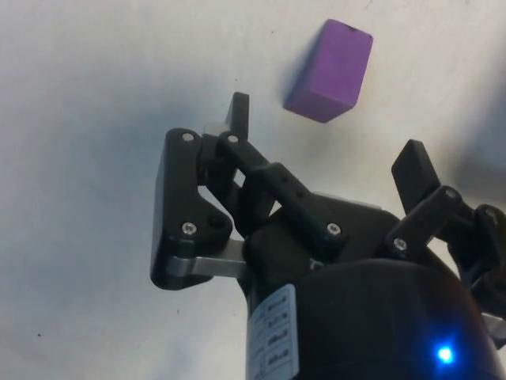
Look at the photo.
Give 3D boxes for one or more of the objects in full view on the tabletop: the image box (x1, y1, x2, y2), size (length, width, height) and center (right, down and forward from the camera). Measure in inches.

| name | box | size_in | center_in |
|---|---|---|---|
| purple block | [284, 20, 373, 123] | [2.2, 1.1, 1.2] | [1.7, -2.4, 10.6] |

